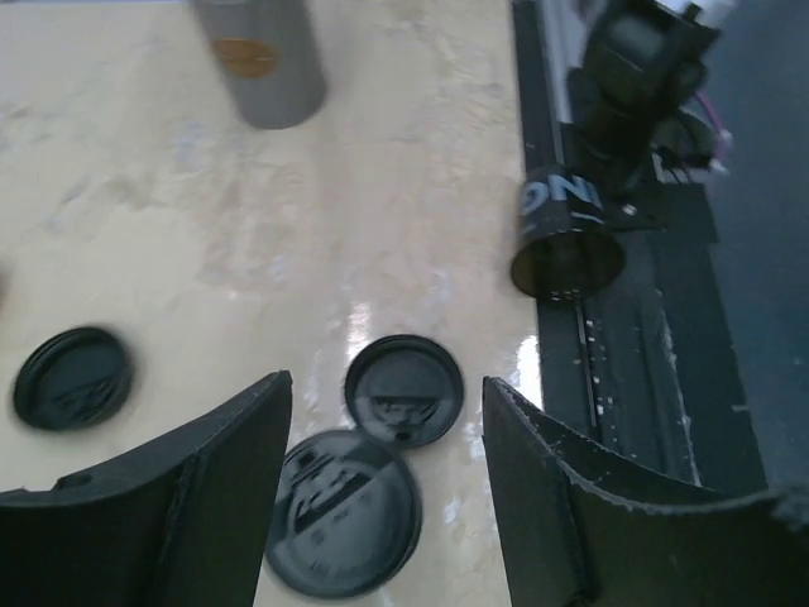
1. Depth reading at the round black plastic lid at (x=343, y=512), in cm? Answer in JSON.
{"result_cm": 26.0}
2. Exercise: find the lateral displacement from the fingertips to the round black plastic lid at (x=343, y=512). Give it in cm. Answer in JSON. Positive means right.
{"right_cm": -2.9}
